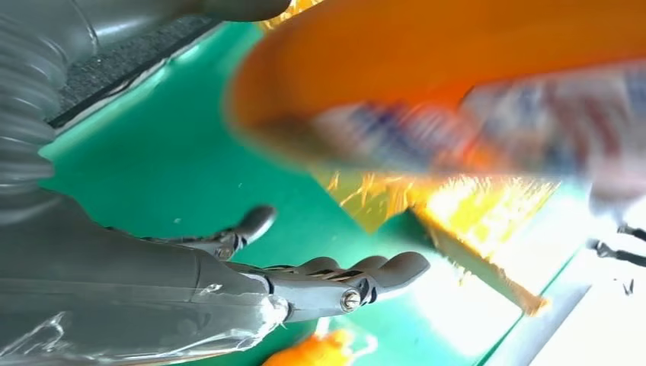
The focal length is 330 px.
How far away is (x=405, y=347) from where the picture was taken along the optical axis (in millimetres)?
446

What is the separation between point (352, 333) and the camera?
1.280ft

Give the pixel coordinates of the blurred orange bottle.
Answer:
(458,69)
